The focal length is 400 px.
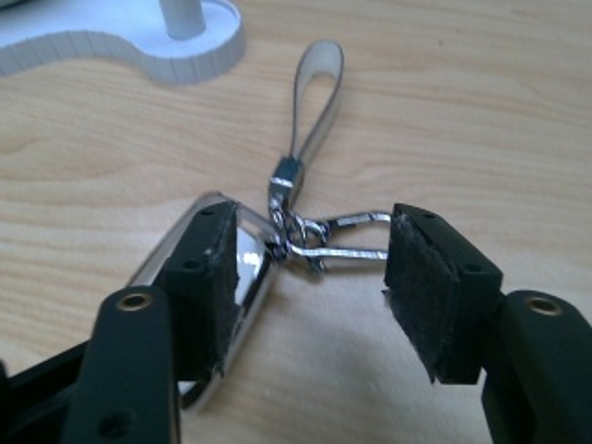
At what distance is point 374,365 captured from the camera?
0.414 feet

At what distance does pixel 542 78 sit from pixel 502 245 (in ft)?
0.334

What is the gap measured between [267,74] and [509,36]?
13.1 cm

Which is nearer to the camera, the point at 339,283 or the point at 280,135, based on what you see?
the point at 339,283

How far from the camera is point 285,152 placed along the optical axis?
0.175 metres

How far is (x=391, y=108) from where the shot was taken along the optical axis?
0.619 ft

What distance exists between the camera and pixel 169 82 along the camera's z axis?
203 millimetres

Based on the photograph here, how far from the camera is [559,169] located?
167 millimetres

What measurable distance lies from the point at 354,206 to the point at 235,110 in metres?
0.077

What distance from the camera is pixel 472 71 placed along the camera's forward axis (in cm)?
20.2

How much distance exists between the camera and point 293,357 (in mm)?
128

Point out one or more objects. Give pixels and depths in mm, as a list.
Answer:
- fob (259, 272): 127 mm
- metal clip (346, 239): 151 mm

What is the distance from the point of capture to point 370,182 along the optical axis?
6.50 inches

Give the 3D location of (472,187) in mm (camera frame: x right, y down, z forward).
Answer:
(70, -14, 163)

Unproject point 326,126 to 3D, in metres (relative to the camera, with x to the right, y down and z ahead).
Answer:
(0.013, -0.042, 0.177)

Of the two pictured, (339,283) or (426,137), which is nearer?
(339,283)

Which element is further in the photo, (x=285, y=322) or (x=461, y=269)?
(x=285, y=322)

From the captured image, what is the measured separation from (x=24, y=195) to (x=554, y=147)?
0.741 ft
